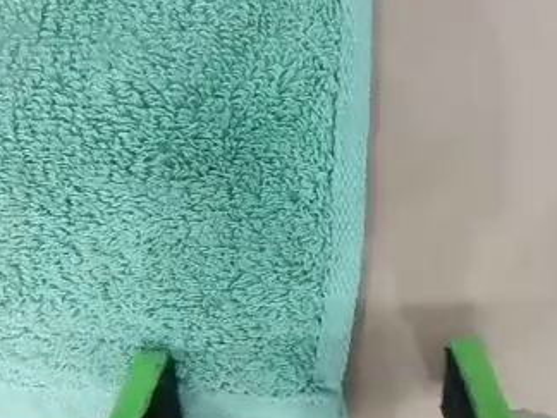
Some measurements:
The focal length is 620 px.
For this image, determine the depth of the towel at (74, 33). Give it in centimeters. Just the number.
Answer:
12.4
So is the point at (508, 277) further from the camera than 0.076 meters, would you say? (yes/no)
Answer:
Yes
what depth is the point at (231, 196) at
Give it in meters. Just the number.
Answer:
0.136
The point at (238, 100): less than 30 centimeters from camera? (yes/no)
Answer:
Yes
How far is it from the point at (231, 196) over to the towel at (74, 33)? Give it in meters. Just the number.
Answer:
0.049
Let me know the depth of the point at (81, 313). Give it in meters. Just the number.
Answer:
0.146
